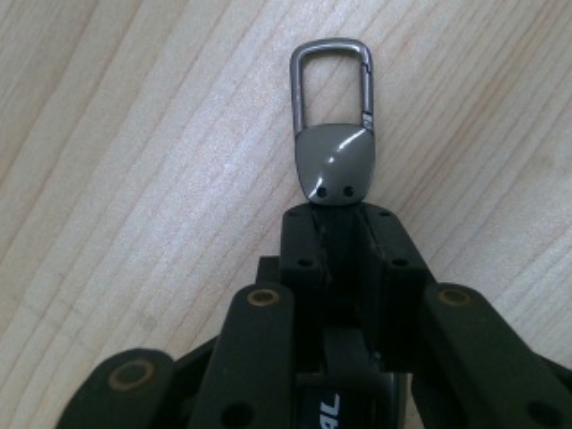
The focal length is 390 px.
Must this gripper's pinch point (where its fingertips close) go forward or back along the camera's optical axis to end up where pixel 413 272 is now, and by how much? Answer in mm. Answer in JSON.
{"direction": "back", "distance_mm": 42}

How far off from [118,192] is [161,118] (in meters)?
0.026

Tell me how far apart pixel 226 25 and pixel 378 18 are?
0.133ft

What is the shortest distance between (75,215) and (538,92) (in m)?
0.136

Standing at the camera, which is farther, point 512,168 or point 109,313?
point 109,313

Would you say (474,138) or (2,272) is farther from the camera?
(2,272)

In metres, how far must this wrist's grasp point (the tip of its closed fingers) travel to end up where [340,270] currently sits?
0.023

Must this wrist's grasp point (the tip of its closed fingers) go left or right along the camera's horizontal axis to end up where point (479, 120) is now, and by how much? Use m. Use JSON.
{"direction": "right", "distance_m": 0.040}

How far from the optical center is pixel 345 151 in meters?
0.084

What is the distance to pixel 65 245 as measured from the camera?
12.1 centimetres

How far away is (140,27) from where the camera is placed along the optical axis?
0.106 m

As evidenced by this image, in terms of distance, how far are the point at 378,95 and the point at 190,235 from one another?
2.64 inches

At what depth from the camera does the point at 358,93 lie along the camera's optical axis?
10.5 cm

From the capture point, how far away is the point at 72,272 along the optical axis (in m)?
0.123

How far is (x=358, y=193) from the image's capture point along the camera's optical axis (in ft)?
0.287

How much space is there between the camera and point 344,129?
0.276 ft

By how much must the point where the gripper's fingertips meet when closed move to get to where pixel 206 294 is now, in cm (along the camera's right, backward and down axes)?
(-3.7, -0.8, 1.7)

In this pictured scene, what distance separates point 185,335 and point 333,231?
6.5 centimetres

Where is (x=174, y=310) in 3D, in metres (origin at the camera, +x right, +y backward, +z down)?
(-0.035, -0.123, 0.030)

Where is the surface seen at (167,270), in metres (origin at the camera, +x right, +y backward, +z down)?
(-0.036, -0.120, 0.017)

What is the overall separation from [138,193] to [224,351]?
2.80 inches

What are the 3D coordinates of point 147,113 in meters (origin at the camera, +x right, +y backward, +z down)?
(-0.039, -0.111, -0.029)

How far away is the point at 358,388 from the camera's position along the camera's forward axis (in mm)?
92

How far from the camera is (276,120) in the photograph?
4.26 inches
